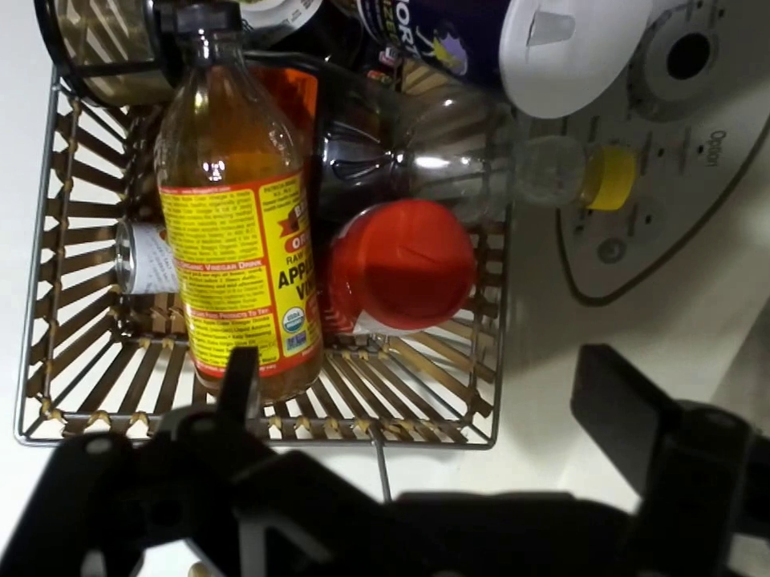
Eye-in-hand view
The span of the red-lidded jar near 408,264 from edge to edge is 0.077 m.
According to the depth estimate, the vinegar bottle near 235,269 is 0.254 m from the camera.
